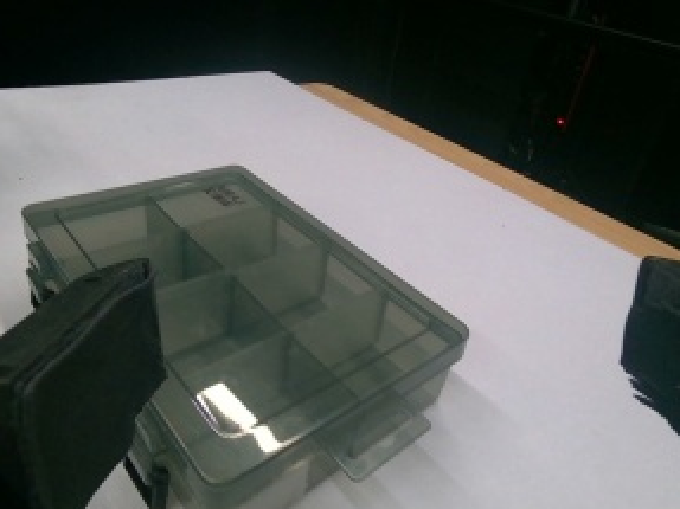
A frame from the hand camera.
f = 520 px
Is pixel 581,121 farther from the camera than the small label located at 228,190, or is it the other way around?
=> pixel 581,121
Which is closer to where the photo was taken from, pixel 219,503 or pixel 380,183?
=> pixel 219,503
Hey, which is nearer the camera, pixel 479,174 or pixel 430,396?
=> pixel 430,396
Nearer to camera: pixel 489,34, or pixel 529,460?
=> pixel 529,460
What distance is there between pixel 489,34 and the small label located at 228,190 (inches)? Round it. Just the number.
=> 56
